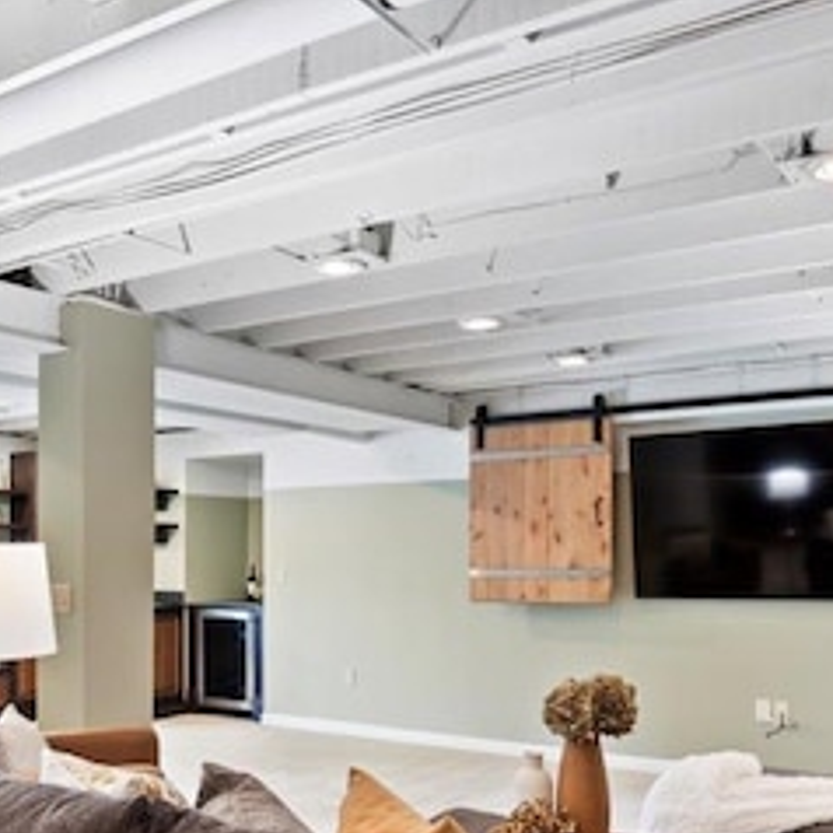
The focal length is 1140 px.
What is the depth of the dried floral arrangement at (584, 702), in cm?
303.3
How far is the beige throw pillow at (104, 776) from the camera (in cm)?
235.2
